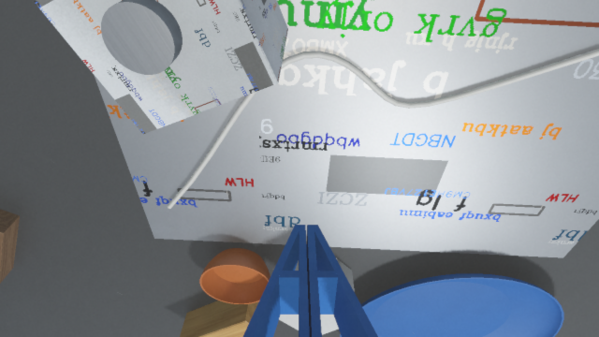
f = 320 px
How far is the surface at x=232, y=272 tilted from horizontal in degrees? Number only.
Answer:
0
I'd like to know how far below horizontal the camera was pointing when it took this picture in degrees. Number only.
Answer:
51
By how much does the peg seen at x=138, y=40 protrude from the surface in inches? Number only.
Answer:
0.3
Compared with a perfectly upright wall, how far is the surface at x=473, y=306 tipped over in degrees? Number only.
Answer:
90
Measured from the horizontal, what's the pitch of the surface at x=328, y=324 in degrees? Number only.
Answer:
0
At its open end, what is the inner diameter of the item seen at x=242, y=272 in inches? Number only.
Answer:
2.5
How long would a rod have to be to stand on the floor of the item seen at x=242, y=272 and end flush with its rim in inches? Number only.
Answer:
0.7
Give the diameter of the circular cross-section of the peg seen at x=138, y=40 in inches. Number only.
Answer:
0.9
